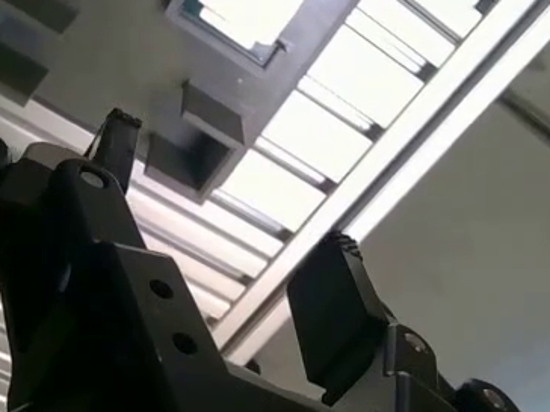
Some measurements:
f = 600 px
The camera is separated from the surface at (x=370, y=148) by 33.5 cm.
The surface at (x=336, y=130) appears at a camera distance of 32.6 cm.
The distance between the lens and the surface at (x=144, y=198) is 33.4 cm.
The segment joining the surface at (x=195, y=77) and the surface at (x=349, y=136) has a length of 9.0 cm.
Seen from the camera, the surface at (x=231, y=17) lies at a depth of 26.8 cm.
